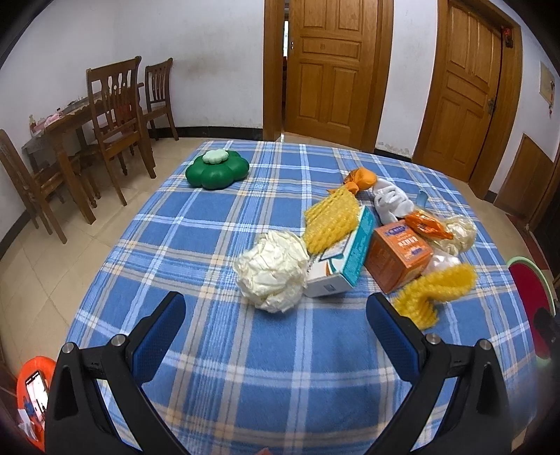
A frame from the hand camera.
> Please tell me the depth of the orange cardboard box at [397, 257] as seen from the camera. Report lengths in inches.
around 6.1 inches
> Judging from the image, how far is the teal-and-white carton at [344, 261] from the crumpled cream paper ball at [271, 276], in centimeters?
around 5.2 centimeters
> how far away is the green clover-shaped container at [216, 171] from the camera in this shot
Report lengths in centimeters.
around 28.1 centimeters
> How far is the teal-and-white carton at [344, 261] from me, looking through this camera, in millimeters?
around 146 millimeters
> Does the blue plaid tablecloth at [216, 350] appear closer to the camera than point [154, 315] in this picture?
no
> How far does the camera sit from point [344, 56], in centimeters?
around 131.7 centimeters
